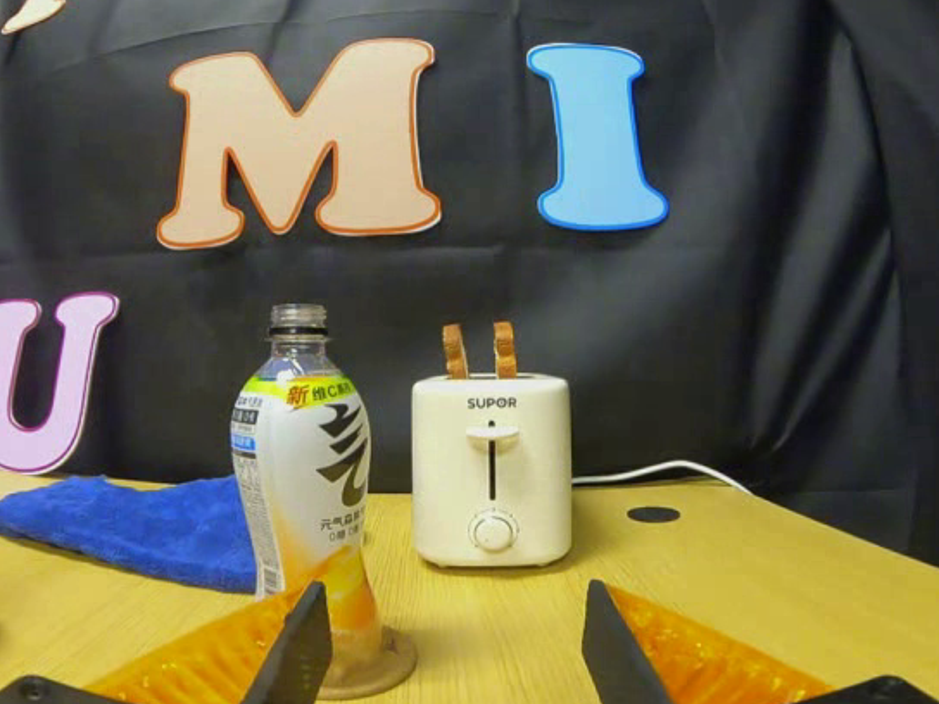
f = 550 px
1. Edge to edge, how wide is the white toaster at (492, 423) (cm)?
11.9 centimetres
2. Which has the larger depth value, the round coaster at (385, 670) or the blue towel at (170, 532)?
the blue towel
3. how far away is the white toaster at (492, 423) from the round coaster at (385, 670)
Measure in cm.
20.8 centimetres
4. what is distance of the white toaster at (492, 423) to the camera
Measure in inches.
15.6 inches
